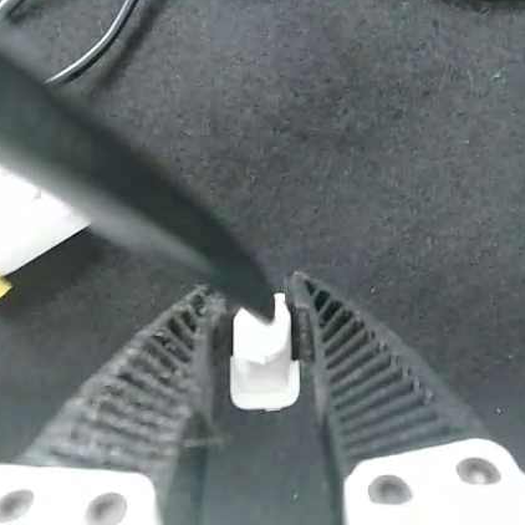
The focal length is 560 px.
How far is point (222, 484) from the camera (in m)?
0.164
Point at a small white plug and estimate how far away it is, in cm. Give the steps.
Location: (261, 368)
Endpoints: (232, 352), (291, 352)
Size in the image = 291 - 232 = 59 px
Physical size ≈ 1.2 cm
Depth = focal length · physical size / size in the image = 560 · 1.2 / 59 = 11.4 cm
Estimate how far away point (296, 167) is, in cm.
18.1
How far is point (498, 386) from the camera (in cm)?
16.4
